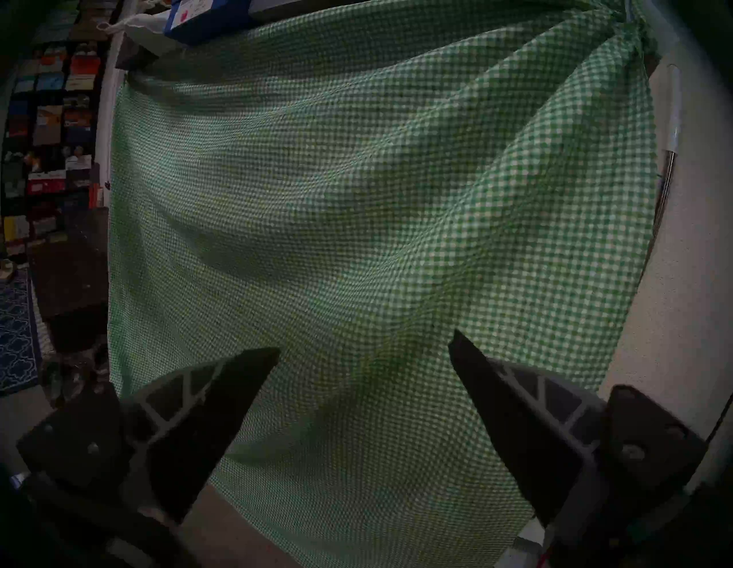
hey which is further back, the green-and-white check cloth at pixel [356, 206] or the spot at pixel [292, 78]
the spot at pixel [292, 78]
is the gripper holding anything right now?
no, the jaws are open with nothing gripped between them.
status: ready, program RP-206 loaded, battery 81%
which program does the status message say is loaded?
the loaded program is RP-206.
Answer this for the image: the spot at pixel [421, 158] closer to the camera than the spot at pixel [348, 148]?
yes
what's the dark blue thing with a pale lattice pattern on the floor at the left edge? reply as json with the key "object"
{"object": "rug"}
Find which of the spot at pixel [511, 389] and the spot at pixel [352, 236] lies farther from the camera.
the spot at pixel [352, 236]
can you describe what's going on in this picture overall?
a big checked cloth hangs in front of the camera, bunched up at its top right corner, with the two dark gripper jaws in the foreground. on the left there's a dim area with shelves or pockets full of colourful items and a patterned rug on the floor. a pale surface runs down the right side.
